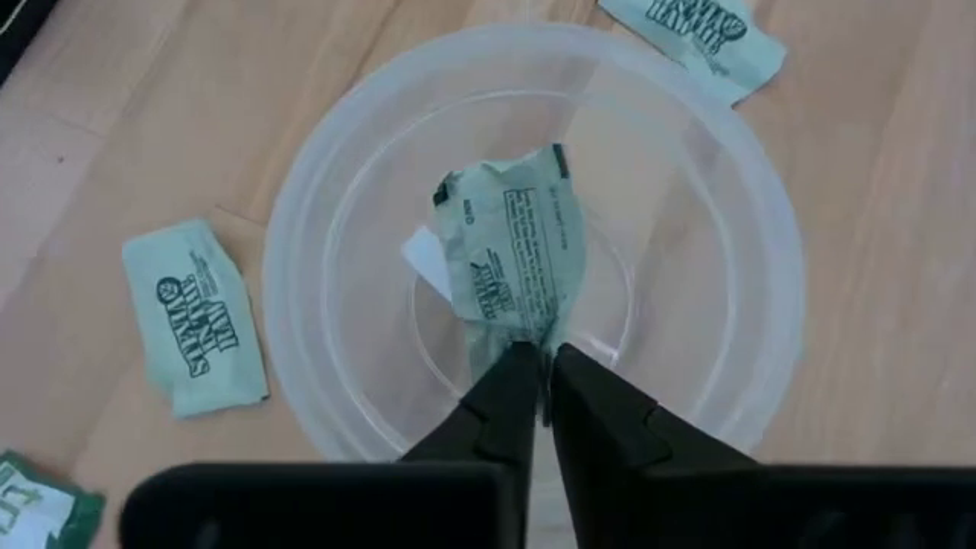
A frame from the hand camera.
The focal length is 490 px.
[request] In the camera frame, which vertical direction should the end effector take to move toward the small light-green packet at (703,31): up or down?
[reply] up
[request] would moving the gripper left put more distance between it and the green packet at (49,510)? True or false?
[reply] false
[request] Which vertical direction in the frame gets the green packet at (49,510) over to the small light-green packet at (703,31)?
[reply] up
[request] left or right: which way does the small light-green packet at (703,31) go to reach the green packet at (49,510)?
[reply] left
